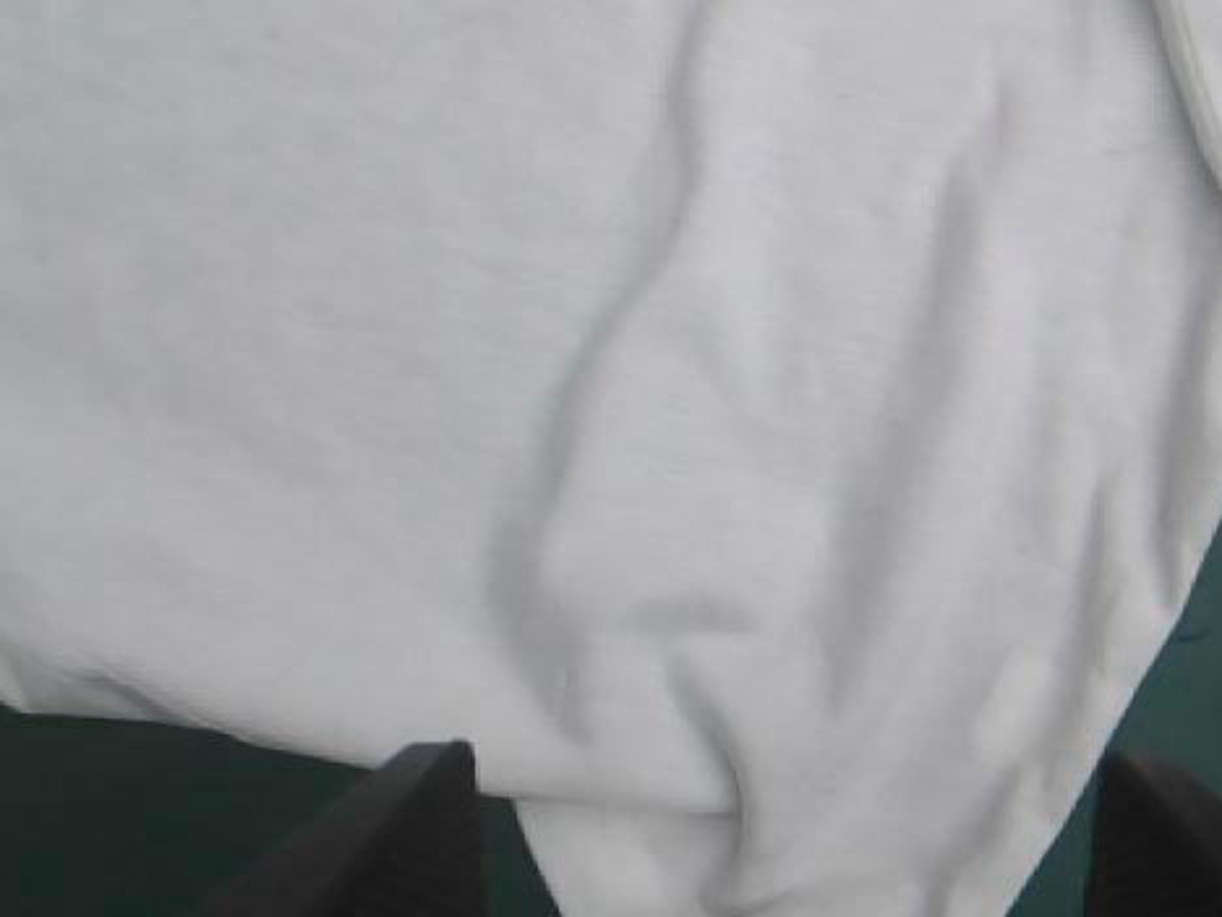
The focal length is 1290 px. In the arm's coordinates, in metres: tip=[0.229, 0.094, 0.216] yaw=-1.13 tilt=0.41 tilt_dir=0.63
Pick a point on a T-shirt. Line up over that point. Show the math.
T-shirt: at (695, 372)
Where the gripper would land: (827, 692)
Offset right in the picture ≈ -0.027 m
Offset up in the picture ≈ 0.062 m
Picture right, in the arm's axes = (cos(yaw), sin(yaw)) = (cos(-1.13), sin(-1.13)) = (0.427, -0.904)
Picture up, in the arm's axes = (-sin(yaw), cos(yaw)) = (0.904, 0.427)
Move = offset right × picture right + offset up × picture up = -0.027 × (0.427, -0.904) + 0.062 × (0.904, 0.427) = (0.045, 0.051) m
New position = tip + move = (0.229, 0.094) + (0.045, 0.051) = (0.274, 0.145) m
Distance to move = √(0.045² + 0.051²) = 0.068 m
Already lined up (within 0.02 m)? 0.068 ≥ 0.02, so no
